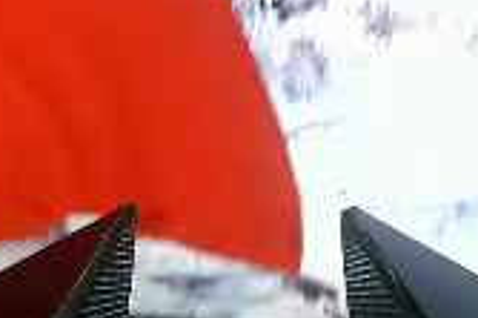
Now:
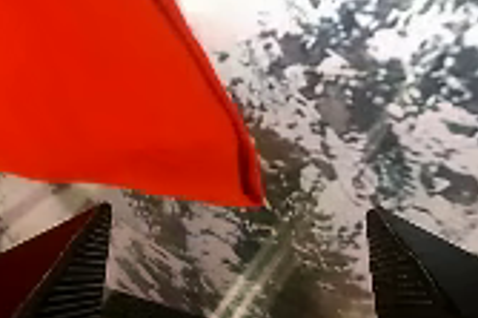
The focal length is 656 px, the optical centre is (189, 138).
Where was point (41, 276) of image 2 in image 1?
on the gripper
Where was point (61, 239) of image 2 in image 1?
on the gripper
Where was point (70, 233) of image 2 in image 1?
on the gripper
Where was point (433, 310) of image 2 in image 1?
on the gripper
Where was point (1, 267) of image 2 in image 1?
on the gripper
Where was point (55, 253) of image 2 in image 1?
on the gripper
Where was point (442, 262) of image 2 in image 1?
on the gripper
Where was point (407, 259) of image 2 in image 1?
on the gripper
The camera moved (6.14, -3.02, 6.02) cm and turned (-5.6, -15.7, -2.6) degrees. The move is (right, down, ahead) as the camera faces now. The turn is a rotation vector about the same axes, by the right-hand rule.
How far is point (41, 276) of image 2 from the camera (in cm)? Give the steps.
Match in image 1: it moves with the camera, so can't triangulate
Estimated depth ≈ 13.6 cm
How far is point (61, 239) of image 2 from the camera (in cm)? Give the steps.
Match in image 1: it moves with the camera, so can't triangulate
Estimated depth ≈ 15.1 cm
